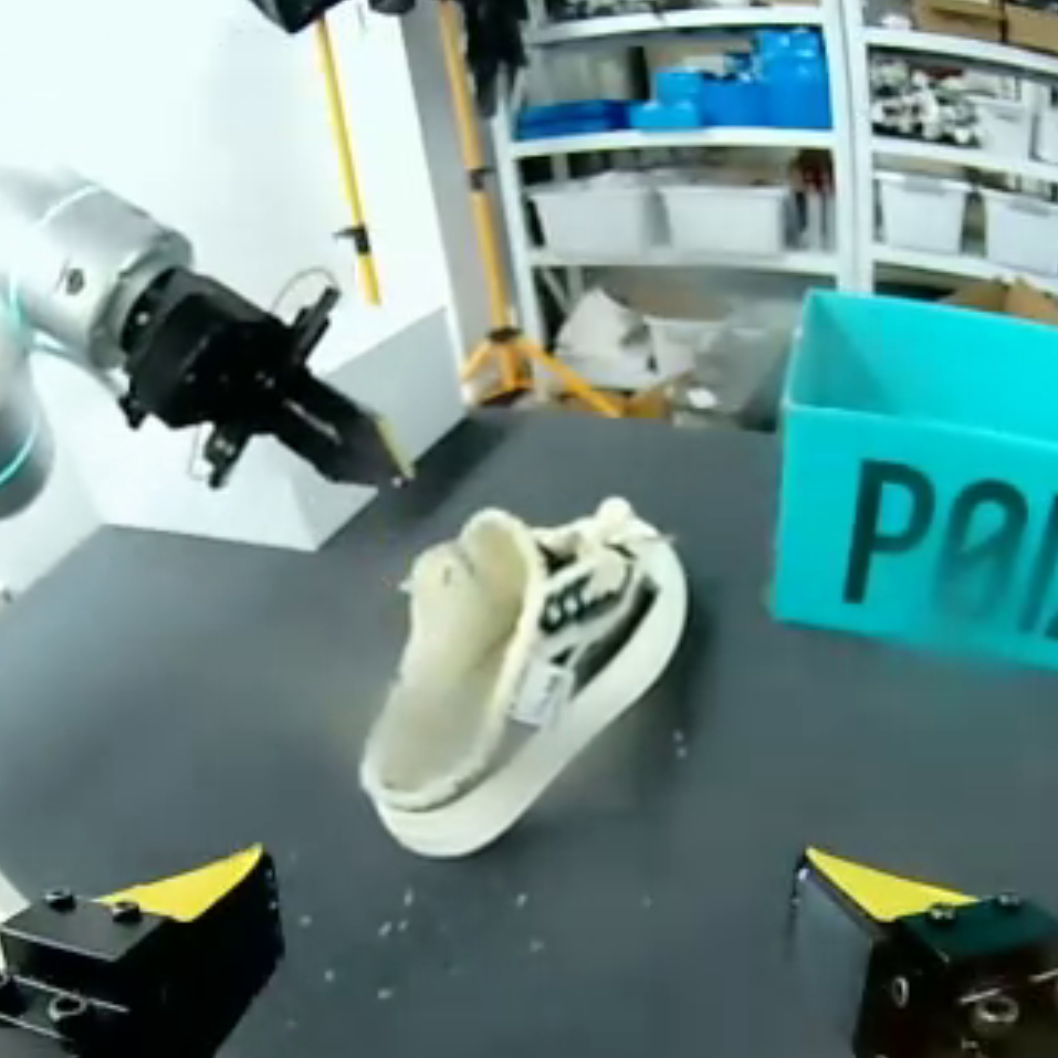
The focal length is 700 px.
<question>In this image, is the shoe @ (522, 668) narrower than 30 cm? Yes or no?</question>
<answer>yes</answer>
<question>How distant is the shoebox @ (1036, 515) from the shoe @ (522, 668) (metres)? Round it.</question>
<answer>0.30 m</answer>
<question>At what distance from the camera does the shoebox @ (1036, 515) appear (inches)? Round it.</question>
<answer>13 in</answer>
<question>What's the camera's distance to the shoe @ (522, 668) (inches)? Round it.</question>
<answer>13 in</answer>
